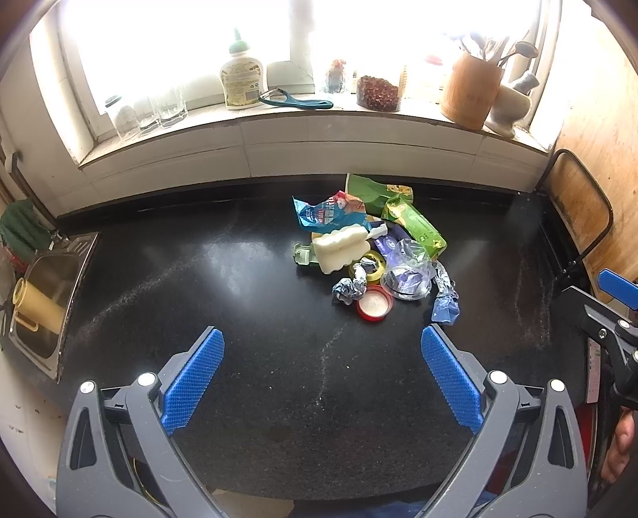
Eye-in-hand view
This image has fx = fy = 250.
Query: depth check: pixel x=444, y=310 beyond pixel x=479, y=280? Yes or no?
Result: no
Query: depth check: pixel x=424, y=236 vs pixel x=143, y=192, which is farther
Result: pixel x=143, y=192
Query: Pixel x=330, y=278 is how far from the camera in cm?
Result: around 36.1 cm
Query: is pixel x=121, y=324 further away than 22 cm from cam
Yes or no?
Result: yes
